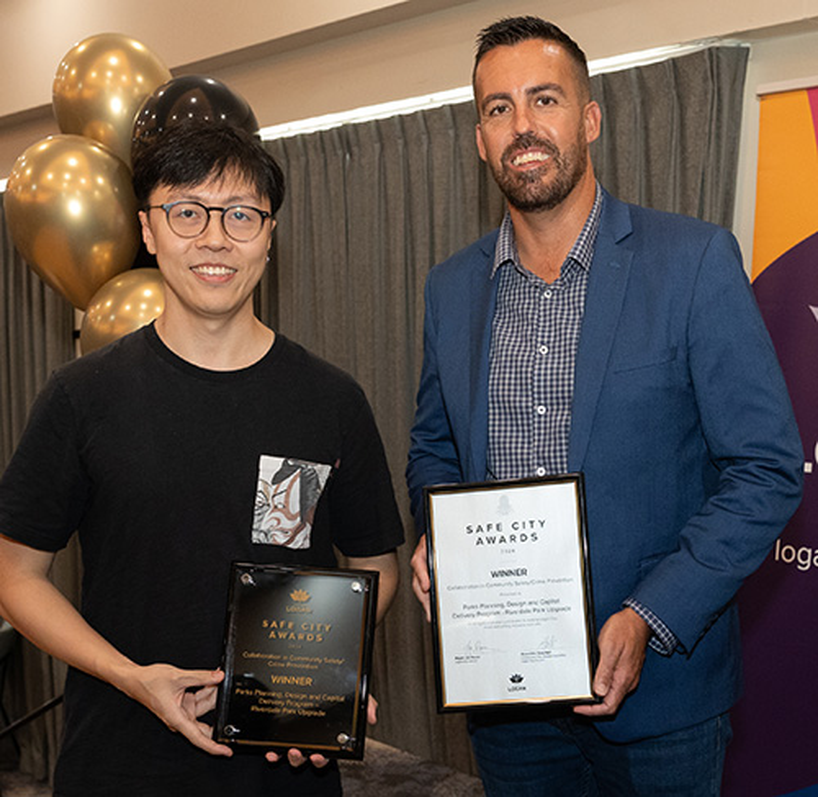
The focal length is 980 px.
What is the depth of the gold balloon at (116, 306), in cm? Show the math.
Opposite edges: (81, 327), (164, 284)
Physical size ≈ 26.5 cm
Size in the image = √((164 − 81)² + (327 − 284)²) = 93 px
Depth = focal length × physical size ÷ size in the image = 980 × 26.5 ÷ 93 = 279.2 cm
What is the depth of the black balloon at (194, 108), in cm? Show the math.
Opposite edges: (131, 140), (256, 119)
Physical size ≈ 34.9 cm
Size in the image = √((256 − 131)² + (140 − 119)²) = 127 px
Depth = focal length × physical size ÷ size in the image = 980 × 34.9 ÷ 127 = 269.3 cm
